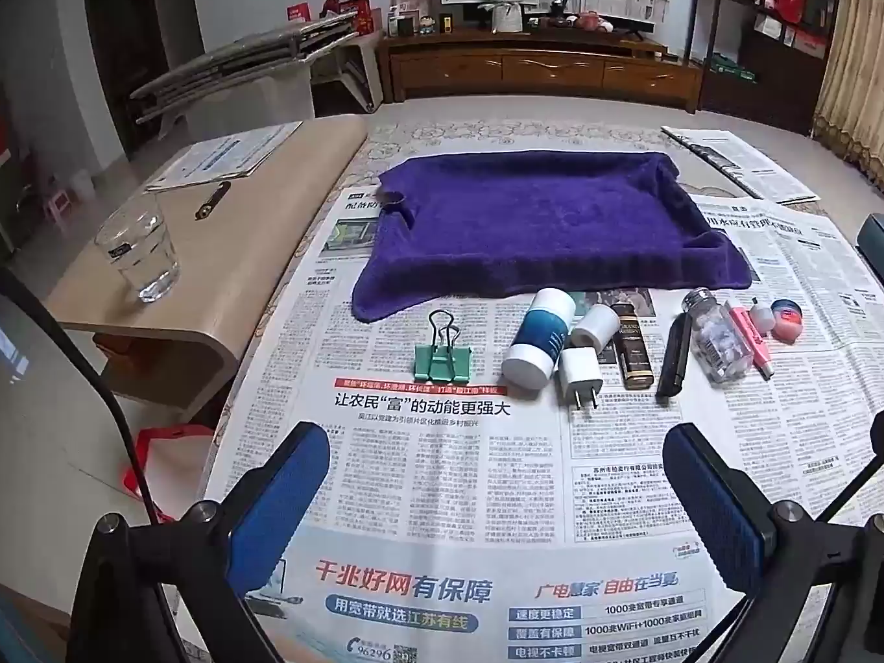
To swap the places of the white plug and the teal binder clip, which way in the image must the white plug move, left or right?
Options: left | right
left
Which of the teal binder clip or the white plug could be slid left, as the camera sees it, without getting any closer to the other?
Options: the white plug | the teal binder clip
the teal binder clip
